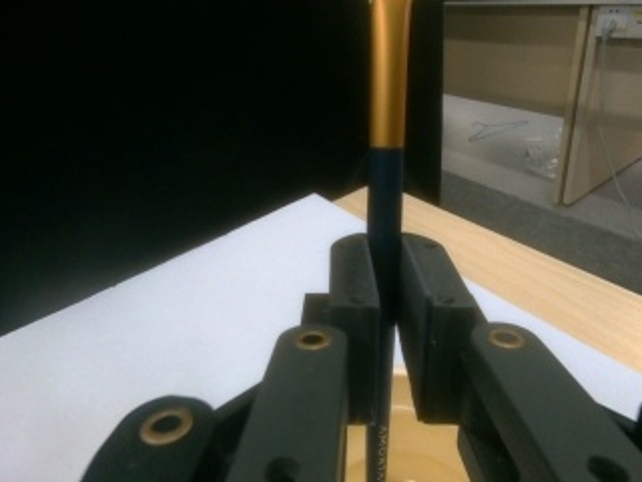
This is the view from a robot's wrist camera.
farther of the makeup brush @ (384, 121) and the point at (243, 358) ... The point at (243, 358)
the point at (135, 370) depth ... 33.8 centimetres
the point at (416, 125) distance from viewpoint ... 113.4 centimetres
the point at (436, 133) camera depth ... 119.3 centimetres
